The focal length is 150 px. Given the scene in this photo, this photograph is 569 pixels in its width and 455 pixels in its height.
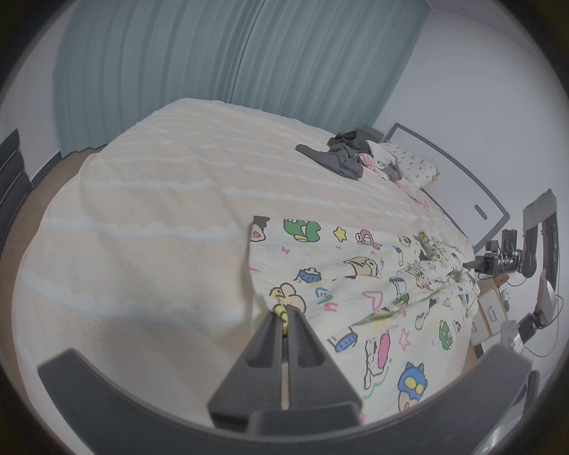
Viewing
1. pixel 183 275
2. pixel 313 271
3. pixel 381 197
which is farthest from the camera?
pixel 381 197

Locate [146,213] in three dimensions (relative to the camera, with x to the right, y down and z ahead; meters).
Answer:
(-0.144, -0.015, 0.128)

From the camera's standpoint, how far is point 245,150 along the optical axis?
309 millimetres

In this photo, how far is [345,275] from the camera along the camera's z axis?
131 millimetres

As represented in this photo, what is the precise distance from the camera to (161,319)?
0.078 m

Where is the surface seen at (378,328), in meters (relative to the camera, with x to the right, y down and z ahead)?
(0.078, 0.083, 0.100)

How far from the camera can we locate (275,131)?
0.506m

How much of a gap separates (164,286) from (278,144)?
429mm

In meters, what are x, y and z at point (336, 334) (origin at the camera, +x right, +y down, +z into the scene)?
(0.037, 0.074, 0.090)

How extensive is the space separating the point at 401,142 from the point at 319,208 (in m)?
1.814

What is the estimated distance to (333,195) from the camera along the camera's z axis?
0.957 feet

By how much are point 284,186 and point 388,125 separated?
6.631ft

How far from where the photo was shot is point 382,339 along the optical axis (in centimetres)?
9.5

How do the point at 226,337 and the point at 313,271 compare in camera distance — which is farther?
the point at 313,271

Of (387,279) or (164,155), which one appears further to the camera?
(164,155)

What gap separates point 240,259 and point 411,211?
619 mm

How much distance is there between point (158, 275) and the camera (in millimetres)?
97

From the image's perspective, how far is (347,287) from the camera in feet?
0.388

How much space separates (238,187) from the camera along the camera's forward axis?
0.208 metres

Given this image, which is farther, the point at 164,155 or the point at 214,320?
the point at 164,155

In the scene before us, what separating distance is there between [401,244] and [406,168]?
1.319 meters

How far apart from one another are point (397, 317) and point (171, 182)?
298mm

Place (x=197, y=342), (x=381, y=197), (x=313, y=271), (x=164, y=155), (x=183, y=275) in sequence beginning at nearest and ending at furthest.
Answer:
(x=197, y=342) < (x=183, y=275) < (x=313, y=271) < (x=164, y=155) < (x=381, y=197)
